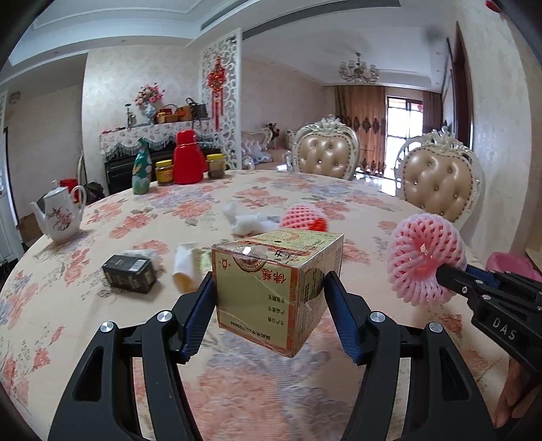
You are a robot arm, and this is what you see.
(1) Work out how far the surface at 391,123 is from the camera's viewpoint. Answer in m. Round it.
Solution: Approx. 4.24 m.
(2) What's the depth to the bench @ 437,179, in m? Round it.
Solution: Approx. 0.81 m.
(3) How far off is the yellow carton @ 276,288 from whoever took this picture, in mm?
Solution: Approx. 86 mm.
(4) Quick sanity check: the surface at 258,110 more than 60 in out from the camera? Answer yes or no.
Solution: Yes.
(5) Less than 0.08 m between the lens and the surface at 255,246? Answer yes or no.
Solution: No.
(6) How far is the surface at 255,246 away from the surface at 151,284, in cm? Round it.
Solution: Approx. 25 cm.
